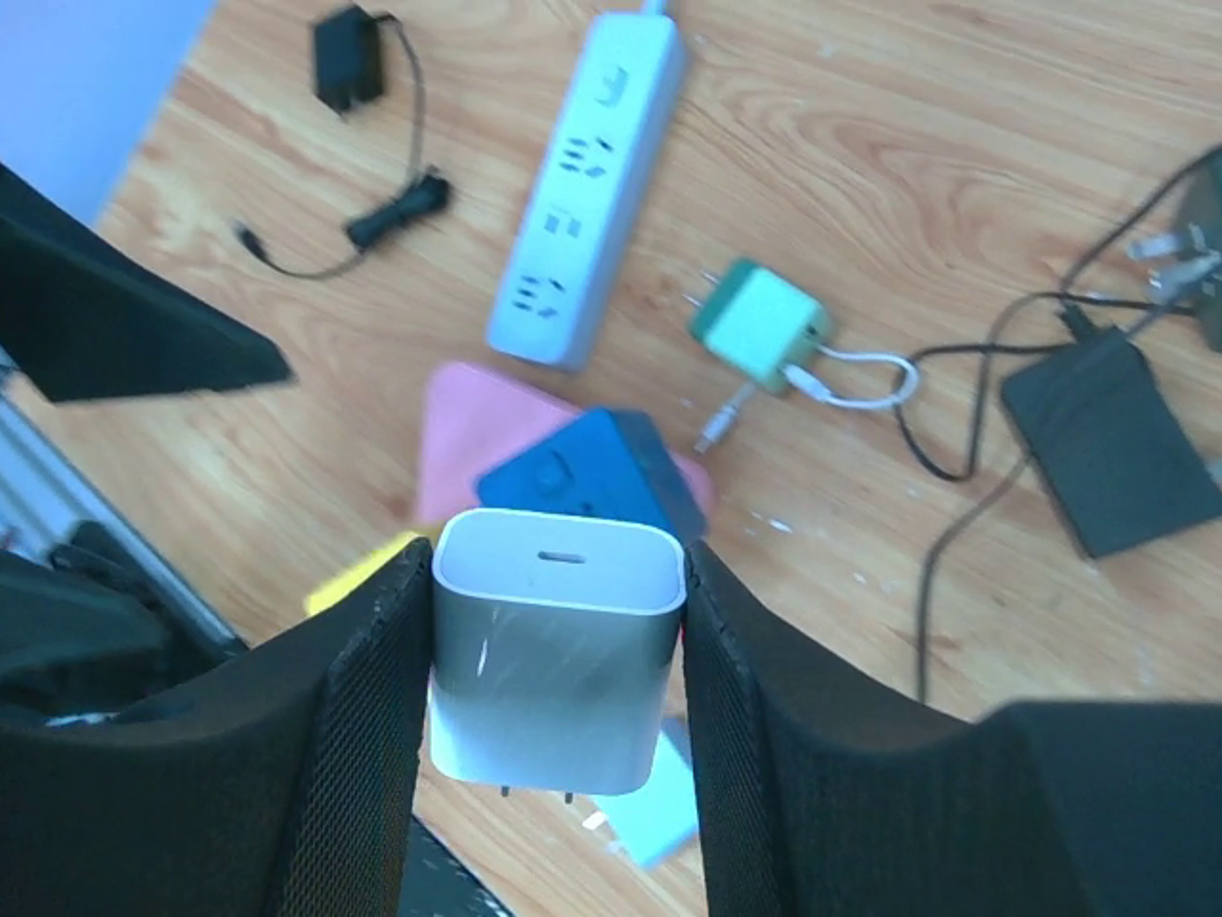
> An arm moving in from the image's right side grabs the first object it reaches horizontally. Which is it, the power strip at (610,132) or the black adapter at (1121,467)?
The black adapter.
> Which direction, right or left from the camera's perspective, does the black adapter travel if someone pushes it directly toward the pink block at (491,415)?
Left.
